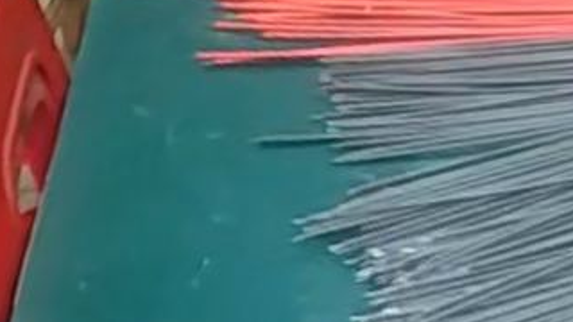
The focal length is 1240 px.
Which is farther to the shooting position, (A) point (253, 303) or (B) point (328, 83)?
(B) point (328, 83)

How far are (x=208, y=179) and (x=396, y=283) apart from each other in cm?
6.8

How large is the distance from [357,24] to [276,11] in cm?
2.7

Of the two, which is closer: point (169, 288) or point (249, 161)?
point (169, 288)

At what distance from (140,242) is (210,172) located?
0.03 meters

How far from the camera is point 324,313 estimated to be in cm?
27.9

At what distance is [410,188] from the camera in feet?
1.01

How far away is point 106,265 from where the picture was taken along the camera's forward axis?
0.30 m

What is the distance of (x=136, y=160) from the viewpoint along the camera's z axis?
0.33 metres

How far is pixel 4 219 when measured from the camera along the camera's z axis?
2.622 ft

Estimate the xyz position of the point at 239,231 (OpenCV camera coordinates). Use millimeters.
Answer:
(-12, 17, 306)

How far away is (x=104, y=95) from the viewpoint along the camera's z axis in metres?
0.36

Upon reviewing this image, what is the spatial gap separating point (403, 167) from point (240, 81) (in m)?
0.06

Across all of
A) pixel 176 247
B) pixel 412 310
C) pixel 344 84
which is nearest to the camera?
pixel 412 310

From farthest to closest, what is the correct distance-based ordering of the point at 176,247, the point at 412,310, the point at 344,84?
1. the point at 344,84
2. the point at 176,247
3. the point at 412,310

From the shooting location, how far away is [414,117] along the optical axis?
0.33 metres

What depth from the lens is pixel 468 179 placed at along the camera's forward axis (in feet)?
1.01

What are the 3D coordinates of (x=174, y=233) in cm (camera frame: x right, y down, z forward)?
(-2.7, 1.8, 30.6)

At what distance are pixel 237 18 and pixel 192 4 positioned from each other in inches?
0.65

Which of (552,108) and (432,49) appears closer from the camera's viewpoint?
(552,108)

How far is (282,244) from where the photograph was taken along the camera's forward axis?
30.0cm

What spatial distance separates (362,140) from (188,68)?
6.4 centimetres

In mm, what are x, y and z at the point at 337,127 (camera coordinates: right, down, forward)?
(14, -9, 334)
